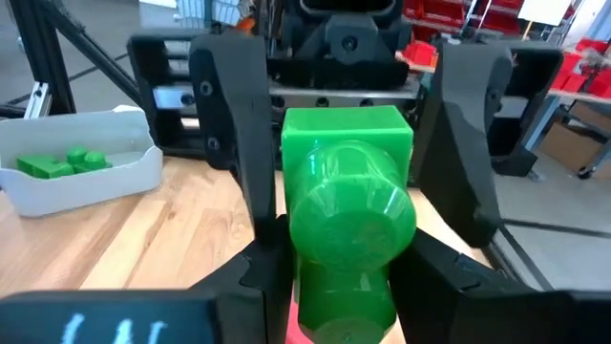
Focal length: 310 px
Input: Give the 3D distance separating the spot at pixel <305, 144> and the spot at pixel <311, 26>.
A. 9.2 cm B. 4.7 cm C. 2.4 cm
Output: A
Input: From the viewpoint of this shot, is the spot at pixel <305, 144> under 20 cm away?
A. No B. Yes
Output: B
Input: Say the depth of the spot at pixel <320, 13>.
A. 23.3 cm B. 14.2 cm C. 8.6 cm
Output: B
